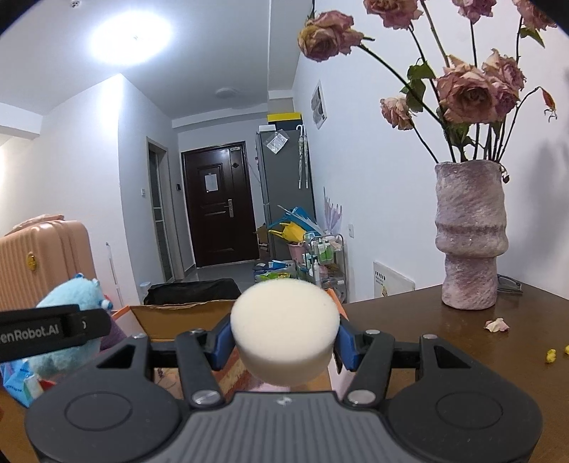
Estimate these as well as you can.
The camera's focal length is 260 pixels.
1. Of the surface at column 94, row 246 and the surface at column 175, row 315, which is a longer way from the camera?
The surface at column 94, row 246.
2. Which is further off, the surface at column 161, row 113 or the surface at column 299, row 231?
The surface at column 161, row 113.
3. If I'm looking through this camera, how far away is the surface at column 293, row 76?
8.9 ft.
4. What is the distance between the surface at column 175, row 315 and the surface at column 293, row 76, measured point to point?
10.9 ft.
